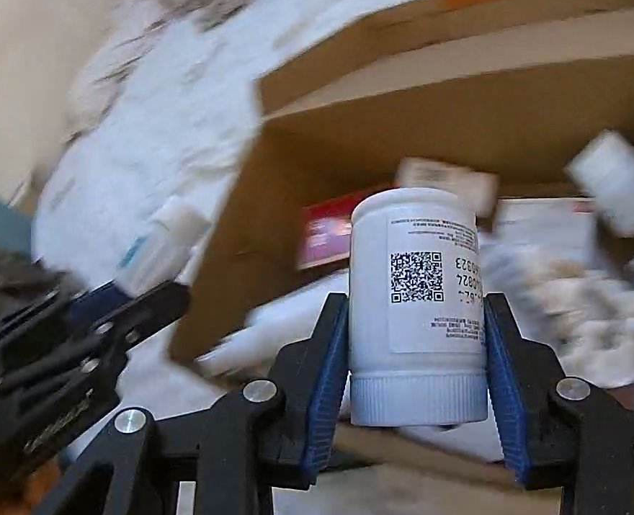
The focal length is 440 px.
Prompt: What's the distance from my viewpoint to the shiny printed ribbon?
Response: no shiny printed ribbon in view

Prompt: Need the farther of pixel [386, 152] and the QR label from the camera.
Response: pixel [386, 152]

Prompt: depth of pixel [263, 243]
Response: about 12.8 inches

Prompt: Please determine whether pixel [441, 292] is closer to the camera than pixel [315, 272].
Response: yes

